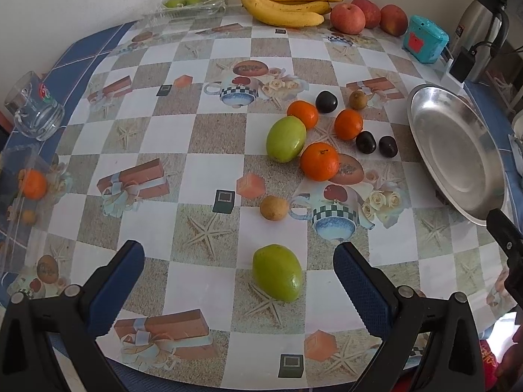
Question: How wide is the green apple located at (285, 140) from the gripper's point of view? (Unit: cm)
Answer: 4 centimeters

Question: How far away from the viewer does the green apple located at (285, 140) sit? (Unit: cm)
Answer: 22 centimeters

